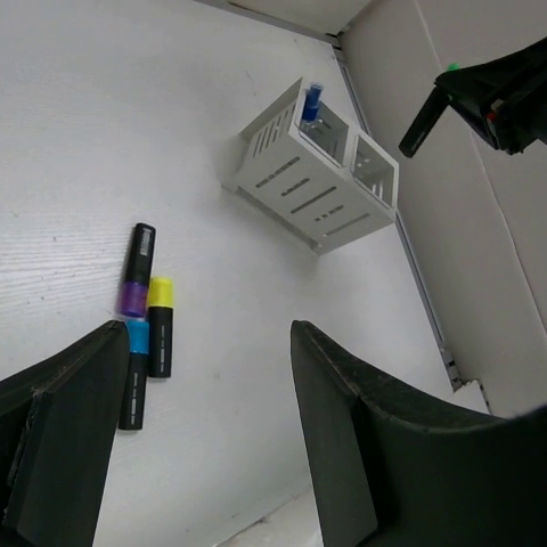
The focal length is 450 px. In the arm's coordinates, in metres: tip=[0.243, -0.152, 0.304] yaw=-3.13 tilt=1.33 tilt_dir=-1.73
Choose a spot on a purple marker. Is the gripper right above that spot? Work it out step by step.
Purple marker: at (137, 276)
Going straight down, the gripper lands at: (23, 408)
Error right in the picture ≈ 0.088 m
Error up in the picture ≈ 0.135 m
Picture right, in the arm's axes = (cos(yaw), sin(yaw)) = (cos(-3.13), sin(-3.13)) = (-1.000, -0.012)
Picture up, in the arm's axes = (-sin(yaw), cos(yaw)) = (0.012, -1.000)
Move = error right * picture right + error up * picture up = 0.088 * (-1.000, -0.012) + 0.135 * (0.012, -1.000) = (-0.086, -0.136) m
Target = tip + move = (0.243, -0.152) + (-0.086, -0.136) = (0.157, -0.288) m
Length of the move = sqrt((-0.086)^2 + (-0.136)^2) = 0.161 m
Lined up (within 0.02 m)? 0.161 >= 0.02, so no
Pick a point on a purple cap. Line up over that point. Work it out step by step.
Purple cap: at (132, 304)
Going straight down, the gripper lands at: (23, 408)
Error right in the picture ≈ 0.085 m
Error up in the picture ≈ 0.104 m
Picture right, in the arm's axes = (cos(yaw), sin(yaw)) = (cos(-3.13), sin(-3.13)) = (-1.000, -0.012)
Picture up, in the arm's axes = (-sin(yaw), cos(yaw)) = (0.012, -1.000)
Move = error right * picture right + error up * picture up = 0.085 * (-1.000, -0.012) + 0.104 * (0.012, -1.000) = (-0.084, -0.105) m
Target = tip + move = (0.243, -0.152) + (-0.084, -0.105) = (0.159, -0.257) m
Length of the move = sqrt((-0.084)^2 + (-0.105)^2) = 0.134 m
Already lined up (within 0.02 m)? 0.134 >= 0.02, so no
